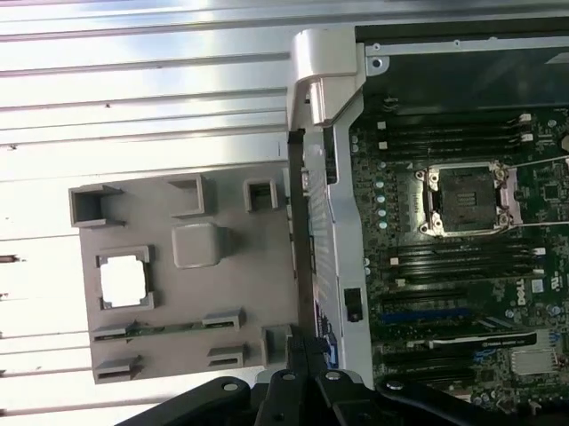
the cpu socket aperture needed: 3.6 inches
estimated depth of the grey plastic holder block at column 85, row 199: 13.5 inches
